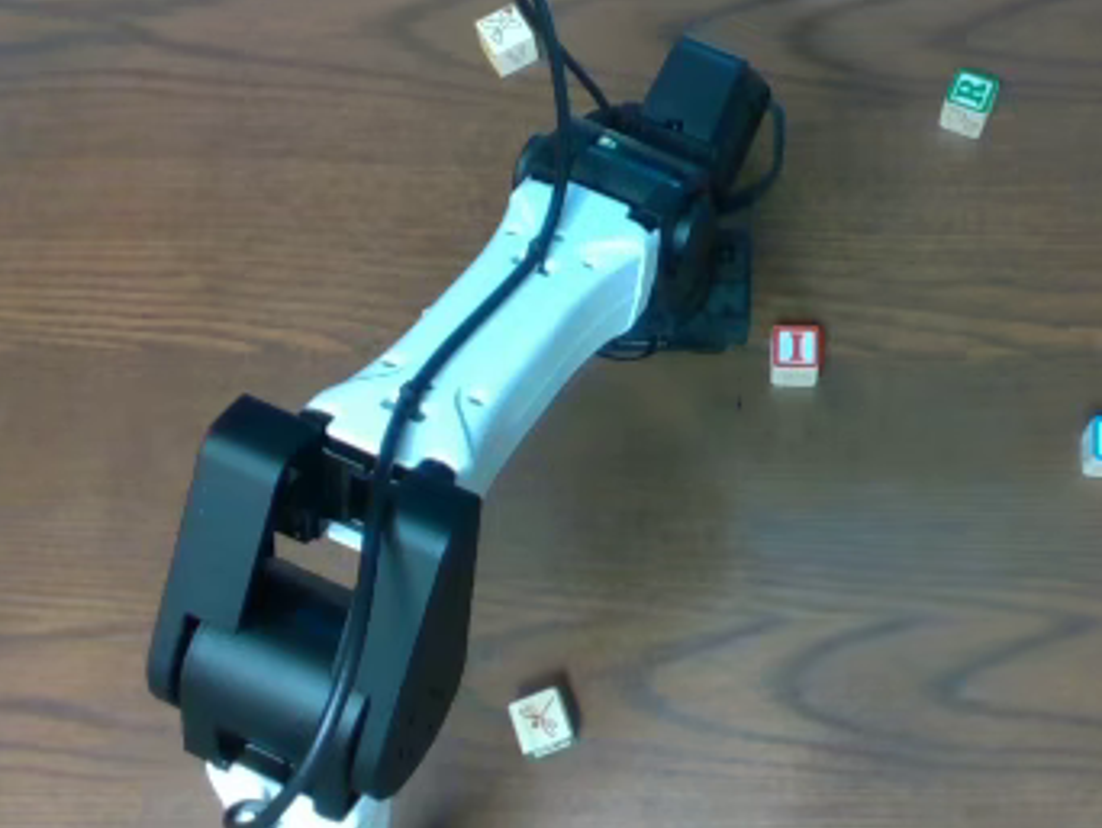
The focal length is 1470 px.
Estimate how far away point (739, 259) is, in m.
0.816
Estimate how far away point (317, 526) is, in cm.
52.8
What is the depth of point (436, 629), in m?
0.499
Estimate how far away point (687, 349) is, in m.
0.832
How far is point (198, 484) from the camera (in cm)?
48.5
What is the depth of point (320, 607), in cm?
51.6
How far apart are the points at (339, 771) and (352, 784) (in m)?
0.006
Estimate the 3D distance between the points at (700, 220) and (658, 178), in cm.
2.9
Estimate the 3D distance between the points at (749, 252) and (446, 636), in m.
0.364
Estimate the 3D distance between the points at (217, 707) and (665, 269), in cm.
26.6
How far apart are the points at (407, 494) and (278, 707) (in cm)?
9.0
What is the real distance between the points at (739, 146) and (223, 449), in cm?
33.1
